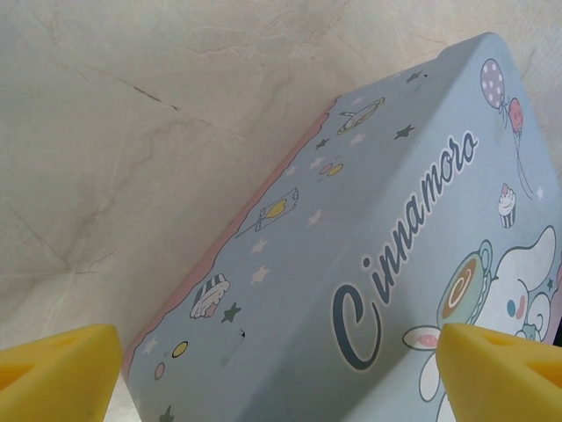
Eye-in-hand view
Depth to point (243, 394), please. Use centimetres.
~6.8 cm.
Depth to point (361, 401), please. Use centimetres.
~8.1 cm.
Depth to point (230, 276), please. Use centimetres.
~10.8 cm.
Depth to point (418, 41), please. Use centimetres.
~21.8 cm.
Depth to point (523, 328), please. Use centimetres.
~13.6 cm.
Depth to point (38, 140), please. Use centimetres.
~11.2 cm.
